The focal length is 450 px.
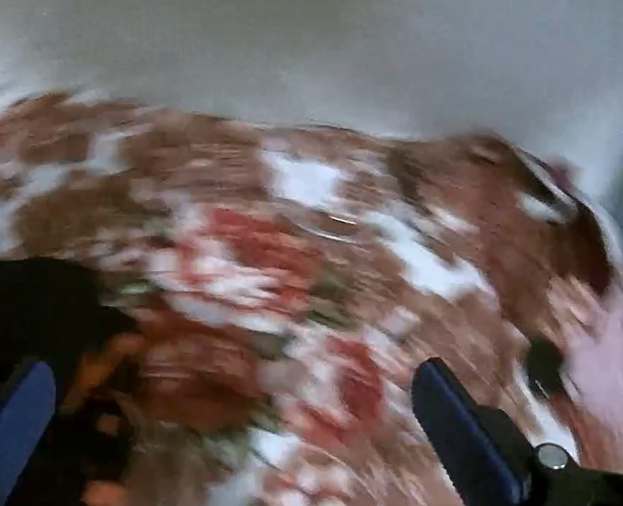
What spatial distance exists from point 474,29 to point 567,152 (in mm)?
326

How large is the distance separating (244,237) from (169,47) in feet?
0.99

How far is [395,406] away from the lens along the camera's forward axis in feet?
1.42

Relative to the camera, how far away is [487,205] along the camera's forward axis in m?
0.67

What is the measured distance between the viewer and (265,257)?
20.56 inches

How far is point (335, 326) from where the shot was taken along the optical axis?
1.609 ft

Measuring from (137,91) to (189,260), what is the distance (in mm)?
297

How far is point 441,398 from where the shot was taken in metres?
0.10

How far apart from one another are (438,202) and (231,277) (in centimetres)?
34.2

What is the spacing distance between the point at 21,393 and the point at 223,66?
60.2cm

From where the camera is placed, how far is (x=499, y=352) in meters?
0.52

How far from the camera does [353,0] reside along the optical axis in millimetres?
554

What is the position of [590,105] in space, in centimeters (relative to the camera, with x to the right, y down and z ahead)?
(54.9, -26.9, 69.2)

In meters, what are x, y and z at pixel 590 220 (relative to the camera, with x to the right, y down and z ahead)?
(0.496, -0.052, 0.666)

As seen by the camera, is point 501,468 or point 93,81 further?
point 93,81

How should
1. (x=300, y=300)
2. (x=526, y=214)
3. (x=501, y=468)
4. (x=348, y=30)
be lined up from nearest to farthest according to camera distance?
(x=501, y=468), (x=300, y=300), (x=348, y=30), (x=526, y=214)

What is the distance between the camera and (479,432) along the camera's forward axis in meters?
0.08

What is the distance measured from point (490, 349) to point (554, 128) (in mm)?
456

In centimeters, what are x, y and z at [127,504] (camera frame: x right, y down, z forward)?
(-13.4, 20.0, 28.3)

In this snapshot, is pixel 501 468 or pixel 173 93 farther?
pixel 173 93

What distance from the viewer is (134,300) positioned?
0.44 m

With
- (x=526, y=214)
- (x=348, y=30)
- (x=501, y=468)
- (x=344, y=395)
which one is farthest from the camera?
(x=526, y=214)

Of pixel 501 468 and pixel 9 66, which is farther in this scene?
pixel 9 66
